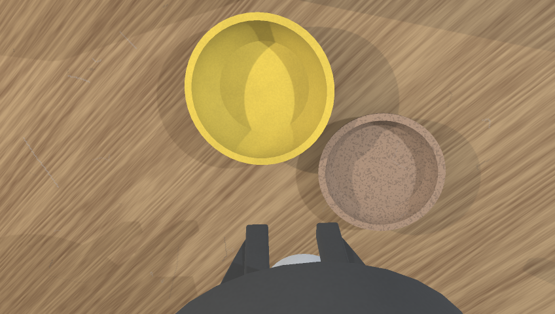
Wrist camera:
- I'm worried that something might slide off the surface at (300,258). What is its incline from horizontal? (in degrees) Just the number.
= 90
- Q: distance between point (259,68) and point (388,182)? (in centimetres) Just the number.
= 8.7
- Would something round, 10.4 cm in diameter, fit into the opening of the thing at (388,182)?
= Nope.
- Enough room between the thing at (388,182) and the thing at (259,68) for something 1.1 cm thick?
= Nope.
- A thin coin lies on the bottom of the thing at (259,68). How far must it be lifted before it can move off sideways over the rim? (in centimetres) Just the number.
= 1.6
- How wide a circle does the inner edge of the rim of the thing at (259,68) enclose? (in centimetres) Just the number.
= 6.3
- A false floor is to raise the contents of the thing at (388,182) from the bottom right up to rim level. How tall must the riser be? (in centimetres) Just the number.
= 0.9
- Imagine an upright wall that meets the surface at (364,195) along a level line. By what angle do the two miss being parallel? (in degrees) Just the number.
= 90
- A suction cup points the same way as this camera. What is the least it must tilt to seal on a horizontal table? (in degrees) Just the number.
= 19
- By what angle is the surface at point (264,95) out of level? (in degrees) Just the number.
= 0
